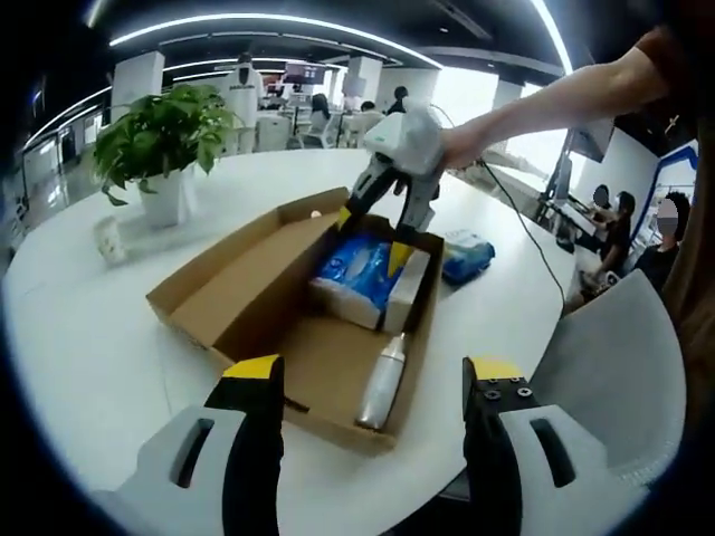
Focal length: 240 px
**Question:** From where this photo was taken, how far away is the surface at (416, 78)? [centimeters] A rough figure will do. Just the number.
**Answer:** 474

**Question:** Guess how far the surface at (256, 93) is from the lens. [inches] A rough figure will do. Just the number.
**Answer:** 75

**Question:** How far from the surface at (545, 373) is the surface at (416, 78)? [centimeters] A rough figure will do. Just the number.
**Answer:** 669

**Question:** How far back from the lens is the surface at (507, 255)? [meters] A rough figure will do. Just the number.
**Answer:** 0.53

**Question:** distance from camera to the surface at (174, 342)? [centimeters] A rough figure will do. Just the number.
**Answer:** 21

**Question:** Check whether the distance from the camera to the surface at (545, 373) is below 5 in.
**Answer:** Nope.

